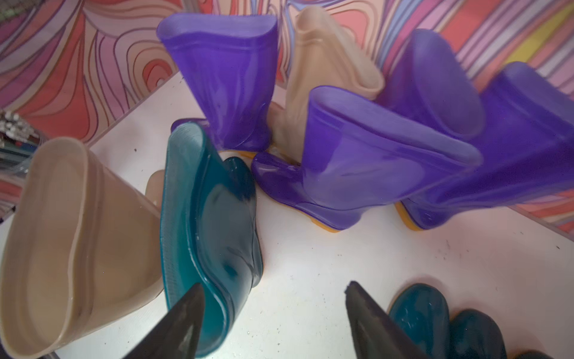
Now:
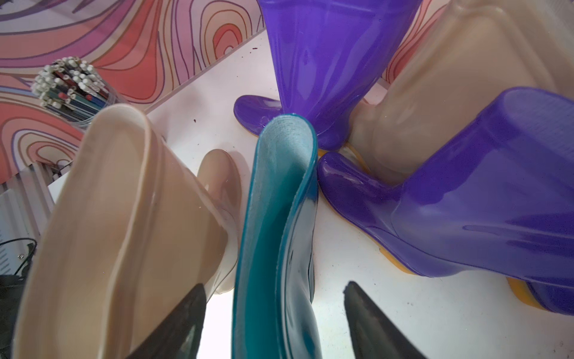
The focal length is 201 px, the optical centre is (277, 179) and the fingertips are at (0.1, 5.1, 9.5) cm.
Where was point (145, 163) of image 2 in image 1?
[86, 179]
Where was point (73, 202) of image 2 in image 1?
[28, 216]
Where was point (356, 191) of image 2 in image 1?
[281, 178]
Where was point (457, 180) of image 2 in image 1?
[328, 150]
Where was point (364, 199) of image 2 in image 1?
[288, 182]
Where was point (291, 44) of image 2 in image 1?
[199, 76]
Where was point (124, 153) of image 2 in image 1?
[66, 174]
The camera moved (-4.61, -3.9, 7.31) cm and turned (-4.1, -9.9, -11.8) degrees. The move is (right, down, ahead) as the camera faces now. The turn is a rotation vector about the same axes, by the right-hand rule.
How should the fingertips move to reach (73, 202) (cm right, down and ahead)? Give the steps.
Match in image 1: (28, 216)
Lens distortion: small
Corrected for the turn = (28, 216) rotated by (4.1, 9.9, 11.8) degrees = (101, 157)
Shift in y = 157 - 202 = -45 px
Pixels from centre = 157 - 179 = -22 px
Depth = (focal length · move down - pixels from centre · move ahead) / shift = (201 · (-3.9) - (-22) · 7.31) / (-45) = (-783.9 - (-160.82)) / (-45) = -623.08 / (-45) = 13.8 cm
Right of the camera = (x - centre x) · depth / focal length = (73 - 277) · 13.8 / 201 = -14.0 cm
Down from the camera = (y - centre y) · depth / focal length = (202 - 179) · 13.8 / 201 = 1.6 cm
From the fingertips = (right, down, depth) - fingertips = (-14.0, 1.6, 13.8) - (0.1, 5.1, 9.5) = (-14.1, -3.5, 4.3) cm
If I closed now, would that point be between the fingertips? no
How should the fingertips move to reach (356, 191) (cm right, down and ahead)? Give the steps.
Match in image 1: (281, 178)
Lens distortion: small
Corrected for the turn = (281, 178) rotated by (4.1, 9.9, 11.8) degrees = (318, 168)
Shift in x = 318 - 356 = -38 px
Pixels from centre = 318 - 277 = 41 px
Depth = (focal length · move right - pixels from centre · move ahead) / shift = (201 · (-4.61) - 41 · 7.31) / (-38) = (-926.61 - 299.71) / (-38) = -1226.32 / (-38) = 32.3 cm
Right of the camera = (x - centre x) · depth / focal length = (356 - 277) · 32.3 / 201 = 12.7 cm
Down from the camera = (y - centre y) · depth / focal length = (191 - 179) · 32.3 / 201 = 1.9 cm
From the fingertips = (right, down, depth) - fingertips = (12.7, 1.9, 32.3) - (0.1, 5.1, 9.5) = (12.6, -3.2, 22.8) cm
If I closed now, would that point be between the fingertips? no
